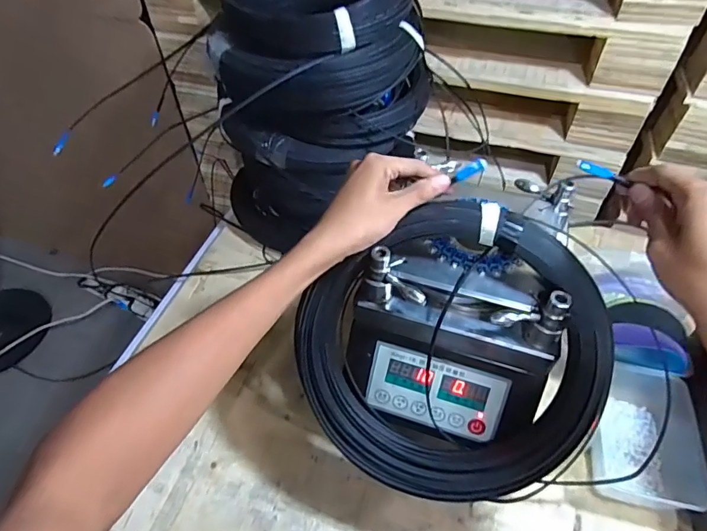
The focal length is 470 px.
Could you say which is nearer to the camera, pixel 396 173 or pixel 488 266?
pixel 396 173

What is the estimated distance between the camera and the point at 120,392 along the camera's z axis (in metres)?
0.314

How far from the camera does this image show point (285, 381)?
707mm

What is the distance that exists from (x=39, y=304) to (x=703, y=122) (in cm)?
204.0

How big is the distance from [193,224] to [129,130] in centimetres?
43.3

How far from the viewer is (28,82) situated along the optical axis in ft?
5.255

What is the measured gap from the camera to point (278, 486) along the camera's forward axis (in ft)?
2.000

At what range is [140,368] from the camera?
0.327m

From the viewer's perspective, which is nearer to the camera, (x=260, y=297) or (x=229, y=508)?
(x=260, y=297)

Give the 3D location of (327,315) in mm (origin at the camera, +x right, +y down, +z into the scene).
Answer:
(-28, 54, 501)

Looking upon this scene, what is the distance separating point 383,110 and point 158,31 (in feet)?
2.181

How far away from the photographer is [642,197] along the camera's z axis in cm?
39.2

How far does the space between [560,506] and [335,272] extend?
0.426m

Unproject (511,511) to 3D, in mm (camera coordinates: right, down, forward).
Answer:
(201, 312, 591)

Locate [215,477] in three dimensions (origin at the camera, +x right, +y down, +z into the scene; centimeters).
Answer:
(-18.1, 27.9, 61.3)

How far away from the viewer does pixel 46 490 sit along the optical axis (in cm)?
27.8

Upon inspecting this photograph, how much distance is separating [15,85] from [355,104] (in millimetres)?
1516

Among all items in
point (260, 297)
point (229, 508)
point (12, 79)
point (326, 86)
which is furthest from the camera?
point (12, 79)

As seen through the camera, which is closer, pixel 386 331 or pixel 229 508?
pixel 386 331

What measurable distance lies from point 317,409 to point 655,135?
86.2 cm

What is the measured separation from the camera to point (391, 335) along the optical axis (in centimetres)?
52.5

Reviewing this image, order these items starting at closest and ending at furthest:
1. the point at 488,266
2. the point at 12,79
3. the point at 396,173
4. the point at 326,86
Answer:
the point at 396,173
the point at 488,266
the point at 326,86
the point at 12,79

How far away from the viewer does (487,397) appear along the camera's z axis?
0.516 metres
